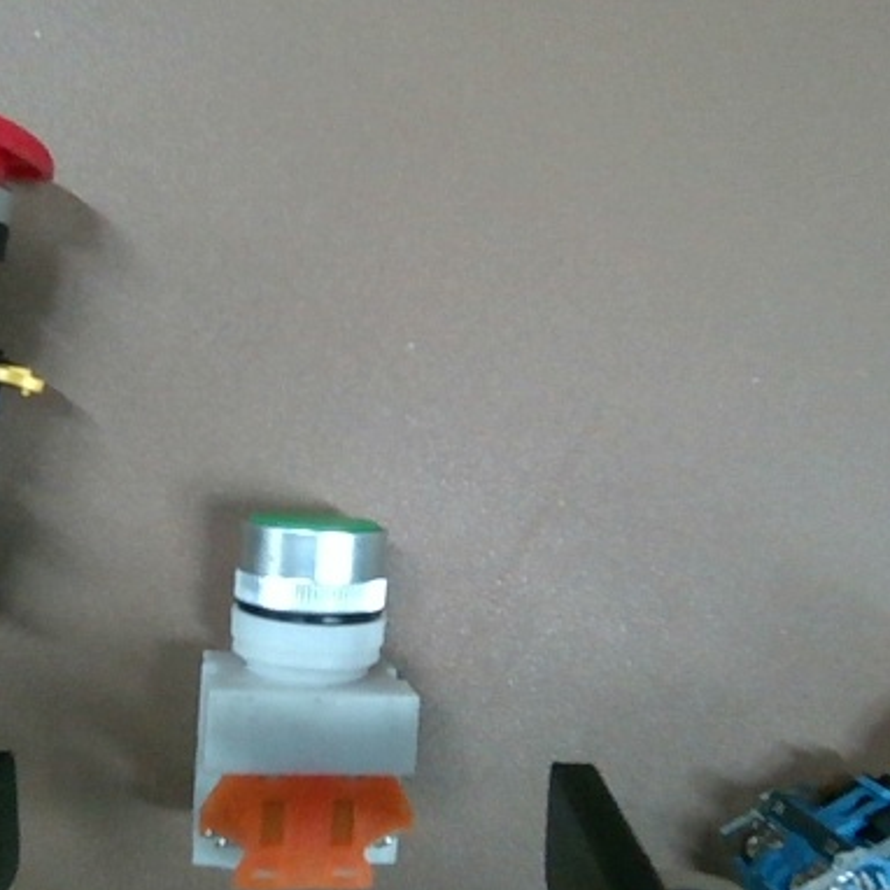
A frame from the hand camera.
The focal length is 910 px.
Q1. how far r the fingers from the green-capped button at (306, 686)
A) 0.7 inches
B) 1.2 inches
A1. B

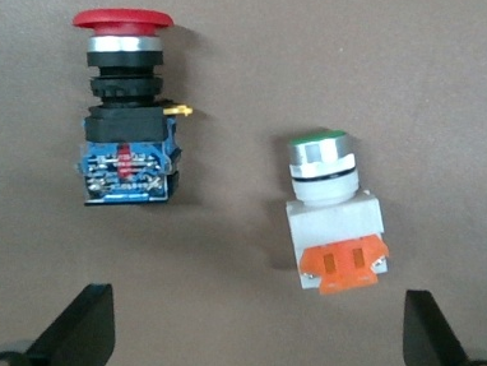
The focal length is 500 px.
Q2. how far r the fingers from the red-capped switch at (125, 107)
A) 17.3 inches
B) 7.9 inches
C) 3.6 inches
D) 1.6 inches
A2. C

